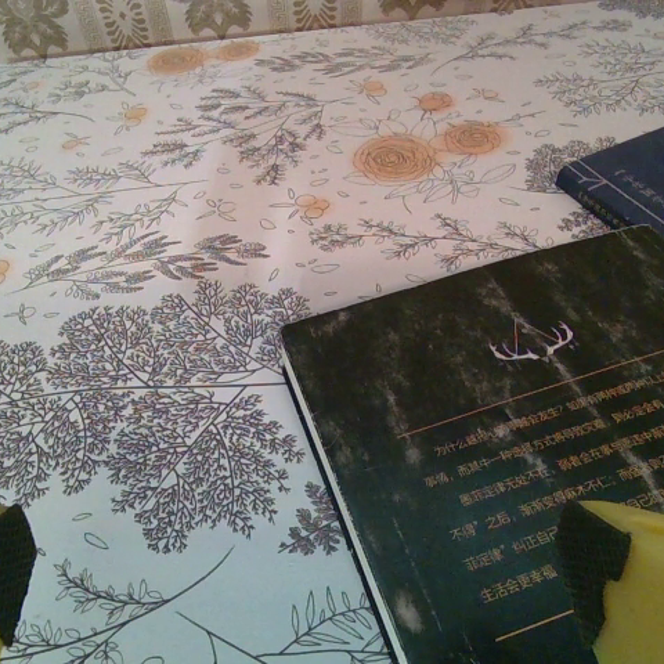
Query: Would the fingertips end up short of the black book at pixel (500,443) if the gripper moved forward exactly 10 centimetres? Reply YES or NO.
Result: NO
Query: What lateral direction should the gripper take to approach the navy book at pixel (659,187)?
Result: Right
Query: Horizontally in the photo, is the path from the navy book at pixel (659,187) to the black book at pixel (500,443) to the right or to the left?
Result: Left
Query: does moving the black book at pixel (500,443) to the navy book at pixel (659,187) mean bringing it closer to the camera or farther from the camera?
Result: Farther
